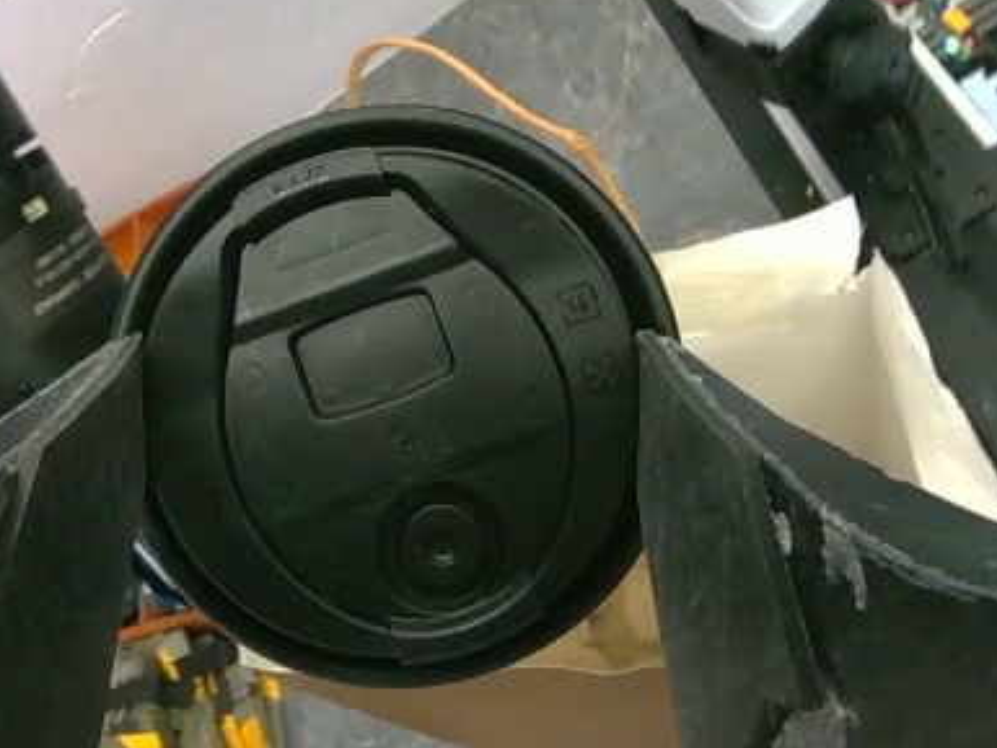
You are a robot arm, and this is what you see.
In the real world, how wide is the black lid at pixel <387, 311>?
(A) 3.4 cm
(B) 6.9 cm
(B)
